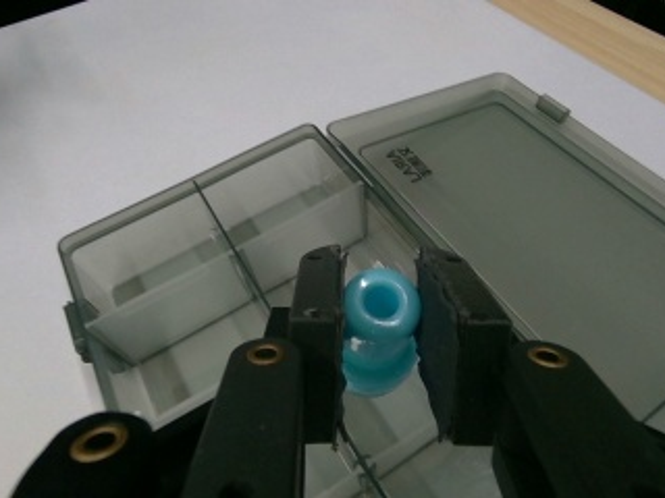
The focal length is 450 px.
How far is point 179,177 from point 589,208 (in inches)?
9.05

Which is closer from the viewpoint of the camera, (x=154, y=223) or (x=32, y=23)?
(x=154, y=223)

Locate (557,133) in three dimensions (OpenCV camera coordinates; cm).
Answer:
(13.1, -6.7, 26.2)

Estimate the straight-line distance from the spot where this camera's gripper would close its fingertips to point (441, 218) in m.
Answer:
0.13

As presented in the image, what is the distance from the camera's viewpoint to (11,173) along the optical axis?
11.41 inches

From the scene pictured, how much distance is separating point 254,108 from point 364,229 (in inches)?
5.27

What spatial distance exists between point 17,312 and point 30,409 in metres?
0.06

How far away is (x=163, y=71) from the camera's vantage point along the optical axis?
1.112ft

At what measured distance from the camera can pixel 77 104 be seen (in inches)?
12.78

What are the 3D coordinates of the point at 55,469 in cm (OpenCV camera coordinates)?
(-3.2, 2.5, 5.1)

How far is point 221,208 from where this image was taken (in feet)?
0.74

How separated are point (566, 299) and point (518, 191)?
0.07m

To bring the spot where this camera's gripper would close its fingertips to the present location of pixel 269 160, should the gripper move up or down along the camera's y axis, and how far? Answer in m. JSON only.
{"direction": "up", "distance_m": 0.051}

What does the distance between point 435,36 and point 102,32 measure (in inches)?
10.87

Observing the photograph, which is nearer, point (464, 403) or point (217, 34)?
point (464, 403)

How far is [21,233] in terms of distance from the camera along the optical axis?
0.851ft

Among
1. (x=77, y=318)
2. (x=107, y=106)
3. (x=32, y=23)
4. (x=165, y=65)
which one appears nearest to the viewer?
(x=77, y=318)

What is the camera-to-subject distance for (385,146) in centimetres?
24.7

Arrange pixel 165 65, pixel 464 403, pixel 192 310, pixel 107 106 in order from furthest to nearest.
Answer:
pixel 165 65
pixel 107 106
pixel 192 310
pixel 464 403

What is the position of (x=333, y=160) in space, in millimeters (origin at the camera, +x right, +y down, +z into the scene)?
(1, -44, 225)

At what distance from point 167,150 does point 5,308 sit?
0.13 metres

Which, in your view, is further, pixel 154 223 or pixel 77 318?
pixel 154 223

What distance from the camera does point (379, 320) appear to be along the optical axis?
8.5cm

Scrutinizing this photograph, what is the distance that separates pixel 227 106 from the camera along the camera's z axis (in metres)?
0.31

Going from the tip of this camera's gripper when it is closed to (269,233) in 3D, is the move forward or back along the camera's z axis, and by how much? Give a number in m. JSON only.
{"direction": "forward", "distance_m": 0.080}

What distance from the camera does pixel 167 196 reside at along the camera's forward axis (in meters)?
0.21

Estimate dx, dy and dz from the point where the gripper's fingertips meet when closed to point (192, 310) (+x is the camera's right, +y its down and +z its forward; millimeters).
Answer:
(-71, 21, 87)
